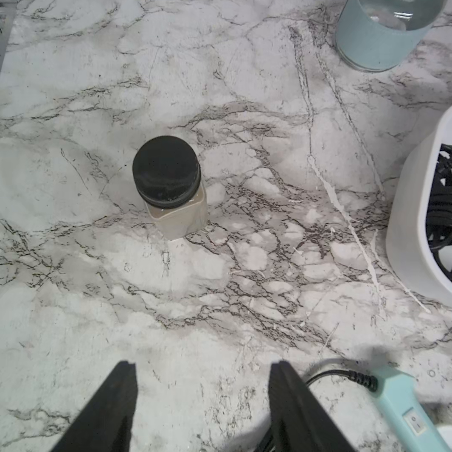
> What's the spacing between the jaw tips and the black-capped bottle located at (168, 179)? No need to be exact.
0.11 metres
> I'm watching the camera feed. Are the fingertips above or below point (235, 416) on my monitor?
above
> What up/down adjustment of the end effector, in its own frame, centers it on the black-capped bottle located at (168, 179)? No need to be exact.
up by 0.03 metres
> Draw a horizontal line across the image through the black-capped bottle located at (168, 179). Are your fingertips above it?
no
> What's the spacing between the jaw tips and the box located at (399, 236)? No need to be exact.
0.21 metres
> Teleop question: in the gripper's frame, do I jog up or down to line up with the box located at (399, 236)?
down
